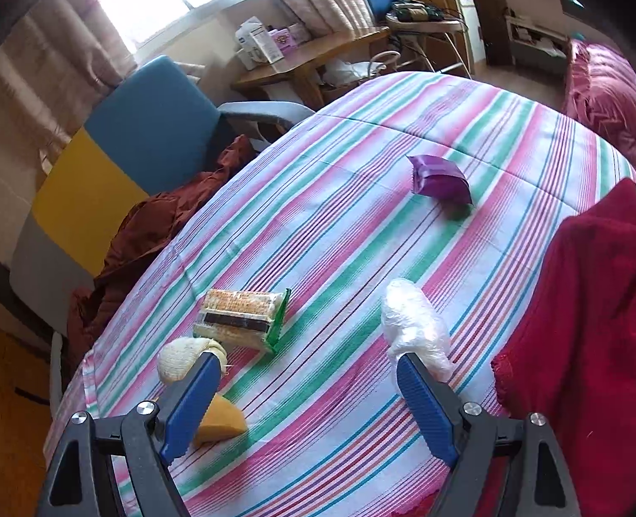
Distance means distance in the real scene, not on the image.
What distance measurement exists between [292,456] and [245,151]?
573mm

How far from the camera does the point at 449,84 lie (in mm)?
336

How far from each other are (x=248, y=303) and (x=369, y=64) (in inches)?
38.37

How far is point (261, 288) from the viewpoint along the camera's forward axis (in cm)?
25.3

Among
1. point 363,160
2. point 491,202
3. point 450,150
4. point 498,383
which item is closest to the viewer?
point 498,383

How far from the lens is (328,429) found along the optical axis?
0.511ft

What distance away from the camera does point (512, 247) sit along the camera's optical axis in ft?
0.557

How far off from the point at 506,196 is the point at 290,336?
0.796 ft

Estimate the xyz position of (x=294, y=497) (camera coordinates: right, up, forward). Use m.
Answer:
(-0.016, -0.176, 0.129)

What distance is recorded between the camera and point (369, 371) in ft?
0.558

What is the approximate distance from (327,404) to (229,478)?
118mm

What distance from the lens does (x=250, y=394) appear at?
195 mm

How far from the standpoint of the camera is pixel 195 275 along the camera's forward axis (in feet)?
1.010

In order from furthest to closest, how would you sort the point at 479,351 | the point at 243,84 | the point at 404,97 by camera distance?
1. the point at 243,84
2. the point at 404,97
3. the point at 479,351

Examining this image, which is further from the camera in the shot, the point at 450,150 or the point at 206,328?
the point at 450,150

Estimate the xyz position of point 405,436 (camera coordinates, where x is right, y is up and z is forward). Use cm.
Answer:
(5.9, -11.5, 13.3)

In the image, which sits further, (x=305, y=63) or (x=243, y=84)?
(x=243, y=84)

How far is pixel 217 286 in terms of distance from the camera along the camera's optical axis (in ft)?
0.920

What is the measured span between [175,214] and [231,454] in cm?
45.3

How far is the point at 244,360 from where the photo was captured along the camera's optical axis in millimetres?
216

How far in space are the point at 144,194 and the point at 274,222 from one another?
0.716m

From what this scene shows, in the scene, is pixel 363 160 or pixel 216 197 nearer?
pixel 363 160

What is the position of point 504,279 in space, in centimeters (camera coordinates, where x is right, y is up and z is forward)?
(14.4, -1.2, 16.1)
